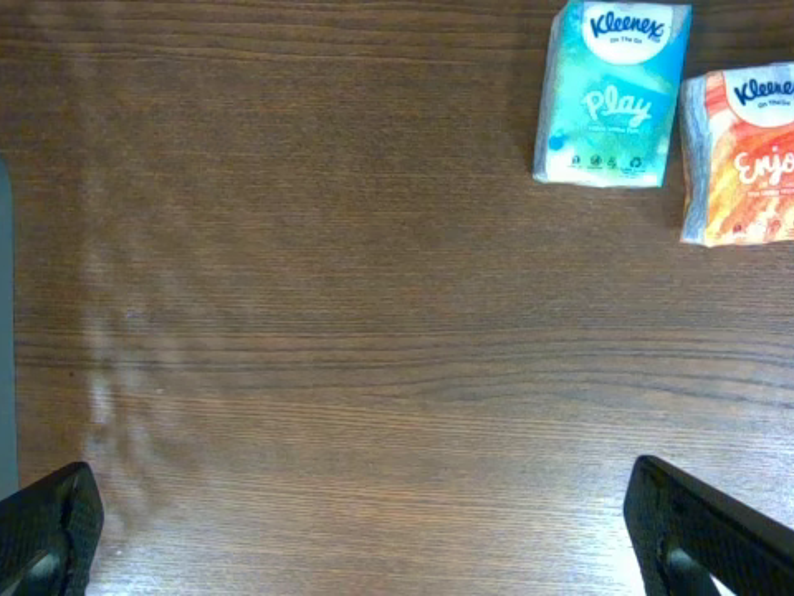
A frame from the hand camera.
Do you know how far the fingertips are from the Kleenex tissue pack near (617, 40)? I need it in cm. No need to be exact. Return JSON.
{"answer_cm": 22}
